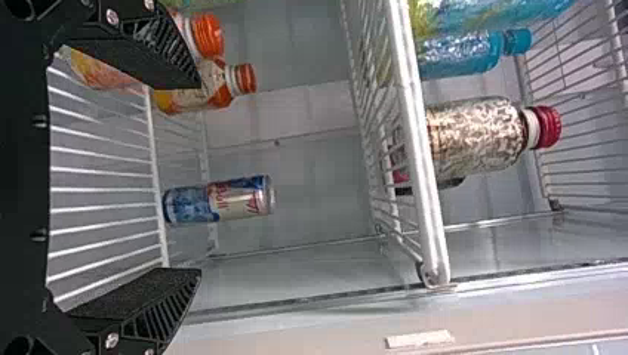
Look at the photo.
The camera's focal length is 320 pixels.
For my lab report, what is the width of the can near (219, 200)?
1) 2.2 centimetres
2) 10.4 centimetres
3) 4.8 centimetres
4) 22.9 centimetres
3) 4.8 centimetres
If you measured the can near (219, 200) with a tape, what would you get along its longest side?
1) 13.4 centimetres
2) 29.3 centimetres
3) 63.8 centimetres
1) 13.4 centimetres
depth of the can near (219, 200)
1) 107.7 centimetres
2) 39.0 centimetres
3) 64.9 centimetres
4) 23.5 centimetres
2) 39.0 centimetres
